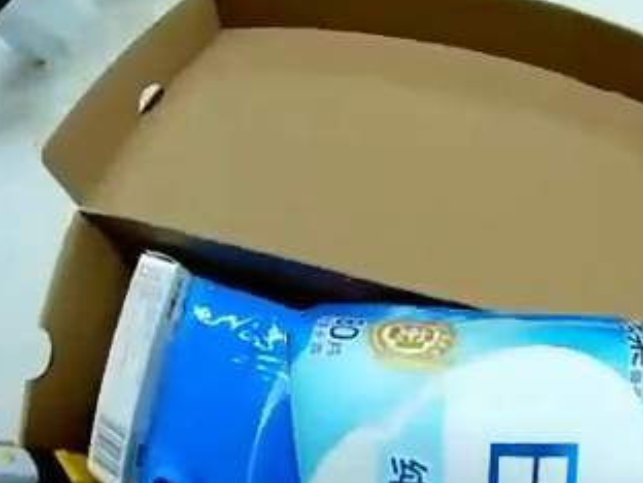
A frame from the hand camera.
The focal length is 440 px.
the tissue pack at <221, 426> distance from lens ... 17.8 centimeters.
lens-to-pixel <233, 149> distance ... 20.0 centimeters.
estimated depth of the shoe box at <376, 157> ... 18.0 centimeters.
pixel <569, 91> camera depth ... 19.1 centimeters.
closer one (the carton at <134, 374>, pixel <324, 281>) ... Pixel <324, 281>.
